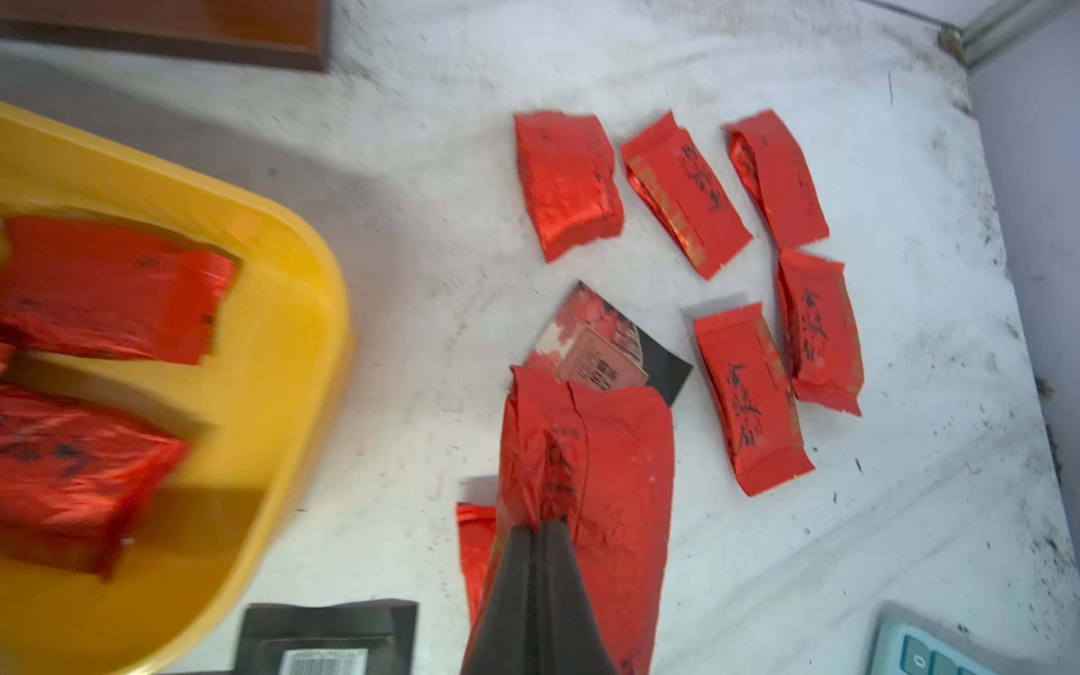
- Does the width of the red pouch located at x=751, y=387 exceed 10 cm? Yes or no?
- No.
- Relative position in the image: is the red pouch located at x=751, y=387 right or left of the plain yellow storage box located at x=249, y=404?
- Right.
